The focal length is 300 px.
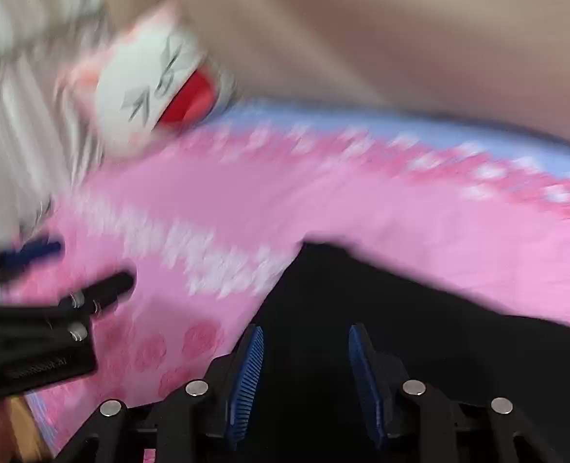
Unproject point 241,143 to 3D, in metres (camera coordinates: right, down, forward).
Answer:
(-0.063, -0.128, 0.417)

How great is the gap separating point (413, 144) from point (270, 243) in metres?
0.219

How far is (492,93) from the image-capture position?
0.293 metres

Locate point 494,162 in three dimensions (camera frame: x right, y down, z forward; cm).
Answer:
(22.6, -8.1, 26.2)

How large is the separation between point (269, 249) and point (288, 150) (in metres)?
0.181

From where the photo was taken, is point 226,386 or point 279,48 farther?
point 279,48

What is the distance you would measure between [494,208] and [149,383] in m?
0.289

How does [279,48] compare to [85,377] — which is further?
[279,48]

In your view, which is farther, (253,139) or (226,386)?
(253,139)

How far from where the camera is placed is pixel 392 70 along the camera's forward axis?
37.3 cm

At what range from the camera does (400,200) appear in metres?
0.239

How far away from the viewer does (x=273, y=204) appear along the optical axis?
269mm

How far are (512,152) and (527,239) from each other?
165mm

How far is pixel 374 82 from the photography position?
41.2 centimetres

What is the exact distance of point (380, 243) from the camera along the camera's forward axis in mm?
203

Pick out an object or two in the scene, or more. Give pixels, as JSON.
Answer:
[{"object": "pants", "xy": [452, 375]}]

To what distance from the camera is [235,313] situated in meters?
0.180

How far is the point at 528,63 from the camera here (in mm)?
215
